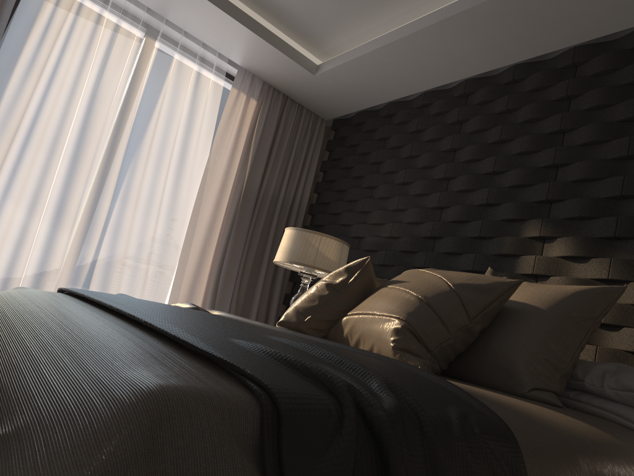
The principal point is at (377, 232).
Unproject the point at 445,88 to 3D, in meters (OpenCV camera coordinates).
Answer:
(0.49, -1.03, 3.91)

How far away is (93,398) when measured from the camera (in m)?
0.68

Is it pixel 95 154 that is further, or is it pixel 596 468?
pixel 95 154

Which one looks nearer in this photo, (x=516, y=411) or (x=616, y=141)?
(x=516, y=411)

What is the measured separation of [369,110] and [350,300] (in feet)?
9.19

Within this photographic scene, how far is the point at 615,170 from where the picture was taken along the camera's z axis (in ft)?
8.54

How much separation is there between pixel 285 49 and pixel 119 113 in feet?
4.00

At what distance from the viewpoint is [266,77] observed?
4.39 metres

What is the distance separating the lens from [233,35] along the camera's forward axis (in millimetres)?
3829

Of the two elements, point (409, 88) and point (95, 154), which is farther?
point (409, 88)

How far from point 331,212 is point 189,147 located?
46.7 inches

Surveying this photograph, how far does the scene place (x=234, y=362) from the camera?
0.84 m

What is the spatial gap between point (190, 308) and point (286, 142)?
2822 mm

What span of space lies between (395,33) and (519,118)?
95 cm

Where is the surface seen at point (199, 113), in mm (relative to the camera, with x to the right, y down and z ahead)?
(-1322, -886, 4066)

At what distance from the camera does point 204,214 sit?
4.13 metres

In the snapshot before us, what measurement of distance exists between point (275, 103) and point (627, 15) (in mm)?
2818

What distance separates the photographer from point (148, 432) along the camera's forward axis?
2.08ft

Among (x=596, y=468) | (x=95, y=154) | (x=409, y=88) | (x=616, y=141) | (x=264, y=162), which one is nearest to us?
(x=596, y=468)

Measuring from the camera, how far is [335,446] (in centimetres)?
77

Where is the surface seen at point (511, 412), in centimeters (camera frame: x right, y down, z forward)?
(32, 43, 130)

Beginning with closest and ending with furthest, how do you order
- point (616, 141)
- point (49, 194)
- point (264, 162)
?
point (616, 141) → point (49, 194) → point (264, 162)

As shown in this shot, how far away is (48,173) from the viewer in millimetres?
3338
